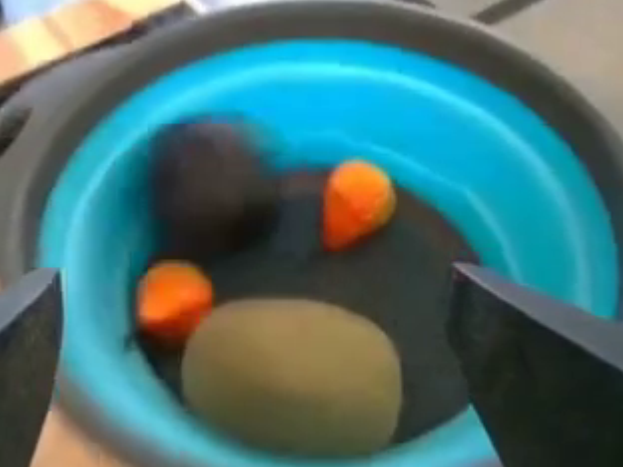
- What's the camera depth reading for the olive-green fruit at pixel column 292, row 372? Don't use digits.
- twenty centimetres
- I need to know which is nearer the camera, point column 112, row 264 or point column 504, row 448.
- point column 504, row 448
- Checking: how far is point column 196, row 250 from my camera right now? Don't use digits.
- twenty-seven centimetres
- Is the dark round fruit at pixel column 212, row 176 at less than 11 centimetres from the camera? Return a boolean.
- false
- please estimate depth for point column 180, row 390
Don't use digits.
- twenty-two centimetres
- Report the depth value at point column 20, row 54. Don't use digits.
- sixty centimetres
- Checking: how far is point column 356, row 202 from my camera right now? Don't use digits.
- twenty-seven centimetres
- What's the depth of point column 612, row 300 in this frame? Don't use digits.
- twenty centimetres
